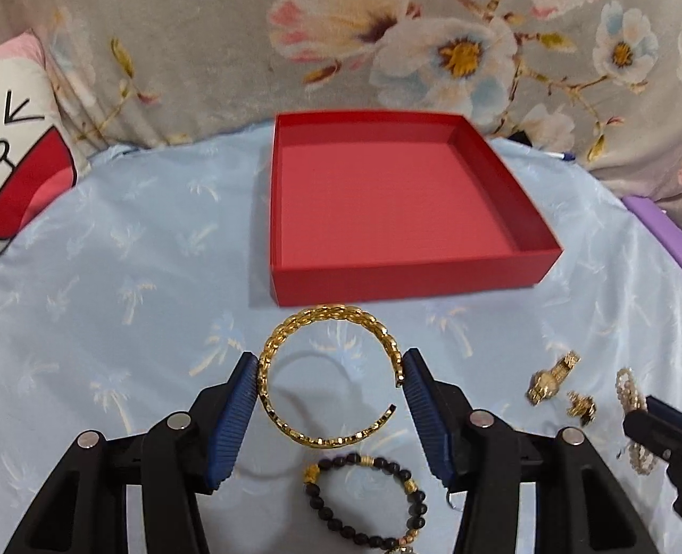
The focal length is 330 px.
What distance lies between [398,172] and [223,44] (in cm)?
29.1

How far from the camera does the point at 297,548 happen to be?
12.8cm

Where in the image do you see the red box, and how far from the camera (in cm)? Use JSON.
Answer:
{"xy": [530, 234], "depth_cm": 27.9}

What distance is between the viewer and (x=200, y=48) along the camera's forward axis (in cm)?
32.9

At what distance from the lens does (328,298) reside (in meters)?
0.242

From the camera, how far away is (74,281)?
24.2 centimetres

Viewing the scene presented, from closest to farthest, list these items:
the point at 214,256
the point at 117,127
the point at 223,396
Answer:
the point at 223,396
the point at 214,256
the point at 117,127

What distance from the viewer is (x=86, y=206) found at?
1.001 feet

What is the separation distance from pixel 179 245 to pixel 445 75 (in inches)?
16.34

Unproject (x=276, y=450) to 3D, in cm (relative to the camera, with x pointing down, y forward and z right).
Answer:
(10.2, 17.0, -3.7)

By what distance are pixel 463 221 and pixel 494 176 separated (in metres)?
0.074

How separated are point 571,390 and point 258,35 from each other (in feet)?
1.678

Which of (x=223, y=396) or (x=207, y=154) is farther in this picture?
(x=207, y=154)

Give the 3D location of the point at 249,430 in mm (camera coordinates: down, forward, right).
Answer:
(93, 177, -55)

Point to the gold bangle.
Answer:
(327, 378)

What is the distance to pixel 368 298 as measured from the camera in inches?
9.76

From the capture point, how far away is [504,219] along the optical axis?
320mm

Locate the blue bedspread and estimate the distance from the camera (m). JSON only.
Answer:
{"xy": [88, 298], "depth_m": 0.231}

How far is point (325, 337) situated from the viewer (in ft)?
0.755
